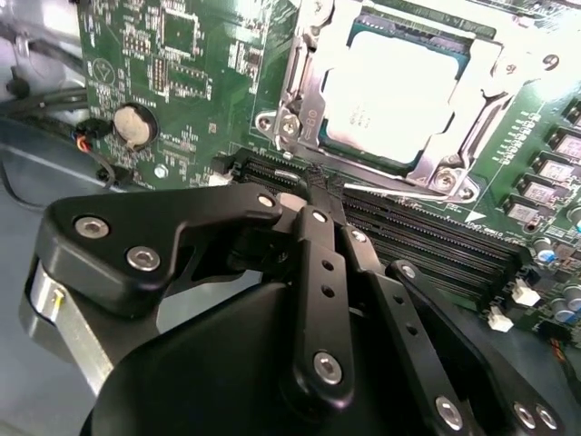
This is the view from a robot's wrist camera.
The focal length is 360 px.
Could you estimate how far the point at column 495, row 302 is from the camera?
0.167 meters.
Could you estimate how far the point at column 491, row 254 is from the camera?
0.166 meters.
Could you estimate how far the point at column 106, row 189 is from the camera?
0.204 meters.
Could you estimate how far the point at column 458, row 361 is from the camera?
0.091 meters.
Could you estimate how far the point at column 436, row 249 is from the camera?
0.173 meters.
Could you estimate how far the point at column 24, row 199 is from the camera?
0.183 meters.
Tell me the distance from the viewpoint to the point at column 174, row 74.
It's 0.164 meters away.
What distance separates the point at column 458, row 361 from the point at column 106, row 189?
Straight line: 0.193 meters.
